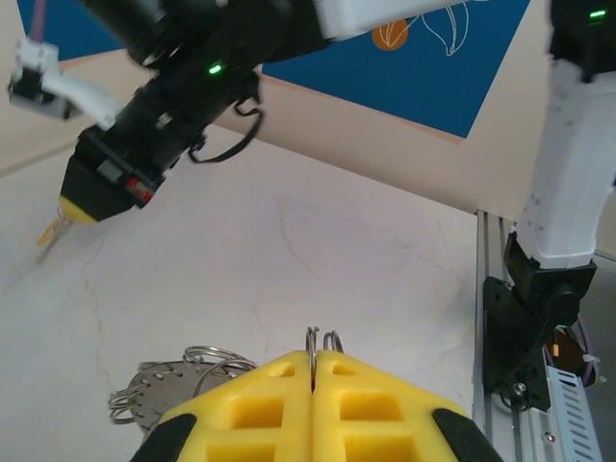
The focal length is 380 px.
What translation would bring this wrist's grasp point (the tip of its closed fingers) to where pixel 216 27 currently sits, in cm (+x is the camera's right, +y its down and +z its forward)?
(-6.4, -17.1, 15.9)

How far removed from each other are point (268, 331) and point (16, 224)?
36.1 centimetres

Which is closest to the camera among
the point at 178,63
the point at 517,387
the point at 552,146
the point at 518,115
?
the point at 178,63

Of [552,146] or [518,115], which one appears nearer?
[552,146]

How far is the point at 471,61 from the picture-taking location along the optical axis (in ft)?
2.030

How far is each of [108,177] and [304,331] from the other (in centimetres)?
26.4

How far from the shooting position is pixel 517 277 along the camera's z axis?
1.391ft

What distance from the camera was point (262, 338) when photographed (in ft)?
1.384

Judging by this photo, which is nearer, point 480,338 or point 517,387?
point 517,387

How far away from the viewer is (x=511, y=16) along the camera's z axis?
0.569 metres

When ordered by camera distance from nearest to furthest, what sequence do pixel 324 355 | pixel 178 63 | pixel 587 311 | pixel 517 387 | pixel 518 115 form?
pixel 324 355, pixel 178 63, pixel 517 387, pixel 587 311, pixel 518 115

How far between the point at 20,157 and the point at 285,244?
1.523ft

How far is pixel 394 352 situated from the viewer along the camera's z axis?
0.438 m

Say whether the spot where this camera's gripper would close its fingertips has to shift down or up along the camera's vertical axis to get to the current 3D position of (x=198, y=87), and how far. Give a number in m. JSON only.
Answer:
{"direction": "up", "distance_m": 0.139}

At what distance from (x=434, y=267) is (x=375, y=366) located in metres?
0.219

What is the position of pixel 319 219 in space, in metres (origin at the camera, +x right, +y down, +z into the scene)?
(0.017, -0.017, 0.619)

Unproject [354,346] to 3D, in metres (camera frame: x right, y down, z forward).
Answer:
(0.053, 0.133, 0.436)

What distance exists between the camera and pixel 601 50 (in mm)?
262

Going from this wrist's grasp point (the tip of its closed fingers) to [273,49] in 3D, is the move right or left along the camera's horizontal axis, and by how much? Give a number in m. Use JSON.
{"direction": "left", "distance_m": 0.025}

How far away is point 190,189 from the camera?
2.040 ft

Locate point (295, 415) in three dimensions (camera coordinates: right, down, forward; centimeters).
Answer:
(-0.2, 3.1, 6.4)

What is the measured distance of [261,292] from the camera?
47.5 cm

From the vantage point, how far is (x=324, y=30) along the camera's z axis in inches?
9.91

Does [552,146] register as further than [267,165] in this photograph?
No

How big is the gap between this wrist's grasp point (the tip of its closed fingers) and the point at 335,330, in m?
0.365

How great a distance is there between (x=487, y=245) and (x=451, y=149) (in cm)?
19.0

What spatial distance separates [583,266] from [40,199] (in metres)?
0.685
